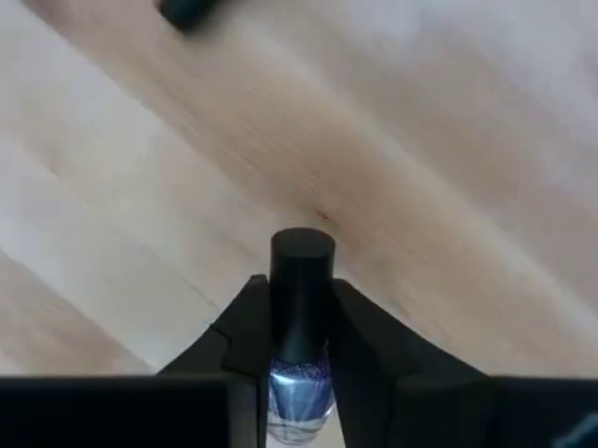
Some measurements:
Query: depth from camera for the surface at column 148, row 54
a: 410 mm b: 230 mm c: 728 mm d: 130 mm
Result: d: 130 mm
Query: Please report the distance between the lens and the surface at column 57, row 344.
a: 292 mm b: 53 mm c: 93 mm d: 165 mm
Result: d: 165 mm
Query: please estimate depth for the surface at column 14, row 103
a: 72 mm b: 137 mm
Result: b: 137 mm
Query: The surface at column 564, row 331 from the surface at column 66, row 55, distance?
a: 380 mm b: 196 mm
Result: b: 196 mm
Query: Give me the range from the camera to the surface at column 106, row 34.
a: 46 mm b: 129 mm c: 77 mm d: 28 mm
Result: b: 129 mm
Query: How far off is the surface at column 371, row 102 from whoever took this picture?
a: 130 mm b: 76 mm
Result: a: 130 mm
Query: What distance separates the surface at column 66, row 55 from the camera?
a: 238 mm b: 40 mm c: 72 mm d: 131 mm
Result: d: 131 mm
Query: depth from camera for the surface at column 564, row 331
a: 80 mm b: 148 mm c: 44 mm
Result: b: 148 mm
